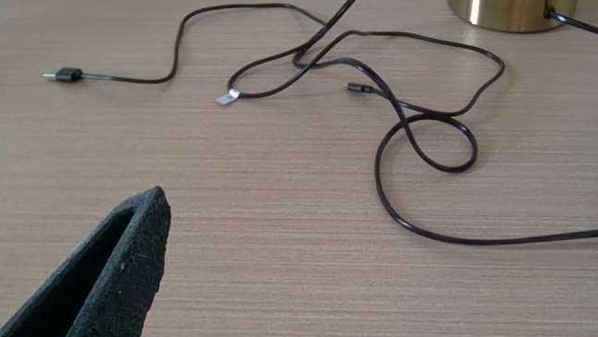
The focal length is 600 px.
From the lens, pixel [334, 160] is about 43 centimeters away.
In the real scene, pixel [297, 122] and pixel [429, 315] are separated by 20 centimeters, point to point.
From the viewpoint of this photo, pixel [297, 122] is 47 centimeters away.
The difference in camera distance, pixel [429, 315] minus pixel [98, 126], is -15 centimeters.
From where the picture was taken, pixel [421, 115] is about 46 centimeters away.
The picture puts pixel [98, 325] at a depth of 9 centimeters.
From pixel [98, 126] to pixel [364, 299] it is 26 centimeters.
